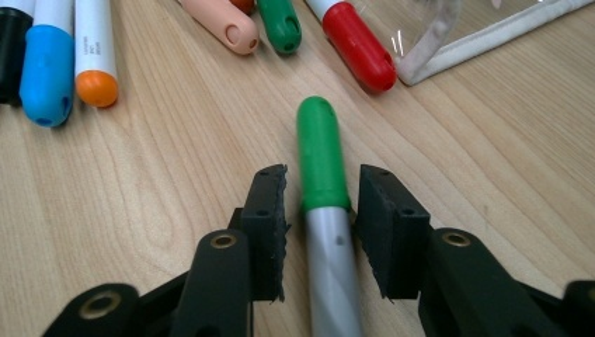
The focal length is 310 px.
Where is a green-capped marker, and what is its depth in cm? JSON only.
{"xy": [279, 16], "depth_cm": 13.8}
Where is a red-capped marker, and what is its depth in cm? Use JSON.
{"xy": [364, 54], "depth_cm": 13.3}
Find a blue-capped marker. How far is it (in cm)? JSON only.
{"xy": [48, 66], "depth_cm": 12.2}
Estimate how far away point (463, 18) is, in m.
0.160
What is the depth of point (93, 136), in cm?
12.6
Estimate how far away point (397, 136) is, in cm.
12.7
